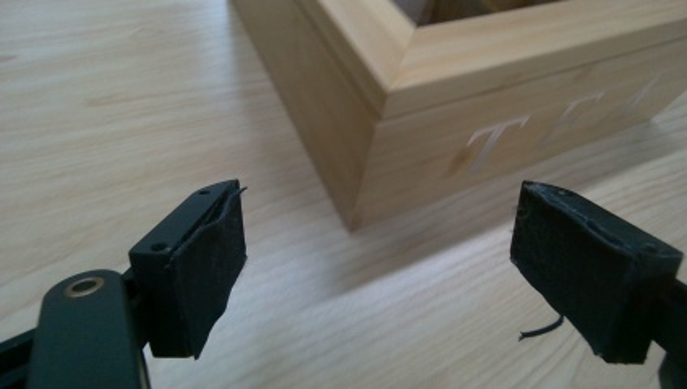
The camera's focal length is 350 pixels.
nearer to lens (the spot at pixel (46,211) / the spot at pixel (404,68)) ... the spot at pixel (404,68)
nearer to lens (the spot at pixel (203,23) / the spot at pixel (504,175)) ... the spot at pixel (504,175)
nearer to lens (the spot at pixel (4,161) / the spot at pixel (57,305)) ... the spot at pixel (57,305)
